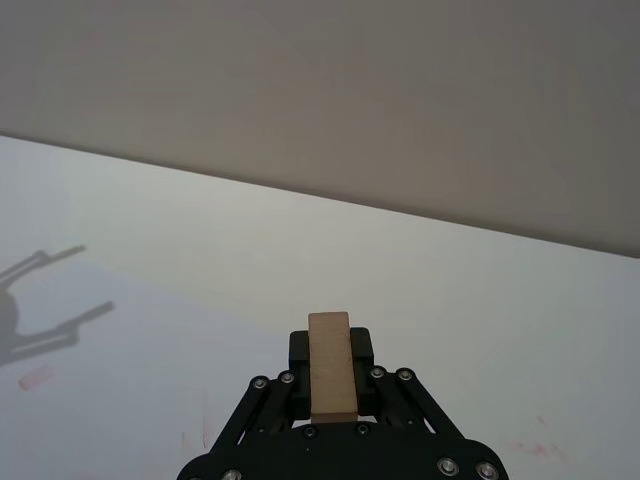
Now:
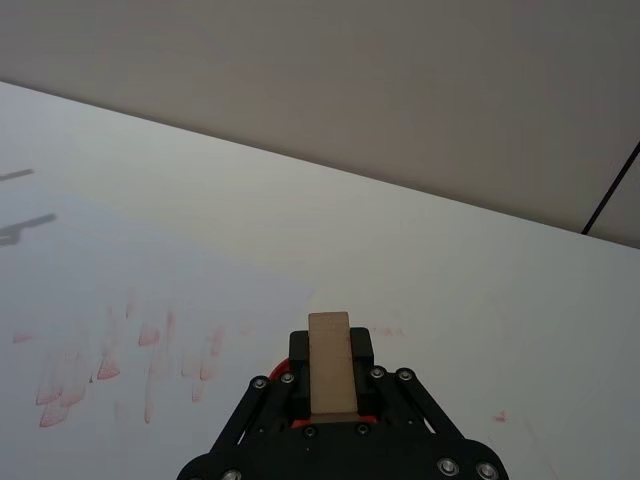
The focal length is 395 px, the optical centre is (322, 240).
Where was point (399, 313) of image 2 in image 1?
[533, 418]
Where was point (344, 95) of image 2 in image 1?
[421, 138]
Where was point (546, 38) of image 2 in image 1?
out of view
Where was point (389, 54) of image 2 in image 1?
[478, 89]
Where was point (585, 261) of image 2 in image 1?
out of view
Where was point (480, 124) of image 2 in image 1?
[596, 161]
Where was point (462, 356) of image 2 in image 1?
out of view
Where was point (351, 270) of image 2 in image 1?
[459, 358]
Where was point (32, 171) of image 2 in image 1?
[81, 253]
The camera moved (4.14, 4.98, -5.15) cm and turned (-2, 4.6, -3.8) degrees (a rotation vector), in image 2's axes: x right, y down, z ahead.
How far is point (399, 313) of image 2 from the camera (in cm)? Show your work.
Same point in image 1: (533, 418)
Lens distortion: small
With the camera's turn undone = (533, 418) rotated by (2, -4.6, 3.8) degrees = (480, 407)
Parallax in y = 407 - 313 = 94 px
Pixels from centre = 407 - 240 = 167 px
Depth = (focal length * move down - pixels from centre * move ahead) / parallax = (395 * 4.98 - 167 * (-5.15)) / 94 = (1967.1 - (-860.05)) / 94 = 2827.15 / 94 = 30.1 cm
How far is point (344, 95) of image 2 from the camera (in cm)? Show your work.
Same point in image 1: (421, 138)
Lens distortion: small
With the camera's turn undone = (421, 138) rotated by (2, -4.6, 3.8) degrees = (396, 131)
Parallax in x = 396 - 344 = 52 px
Pixels from centre = 396 - 322 = 74 px
Depth = (focal length * move right - pixels from centre * move ahead) / parallax = (395 * 4.14 - 74 * (-5.15)) / 52 = (1635.3 - (-381.1)) / 52 = 2016.4 / 52 = 38.8 cm
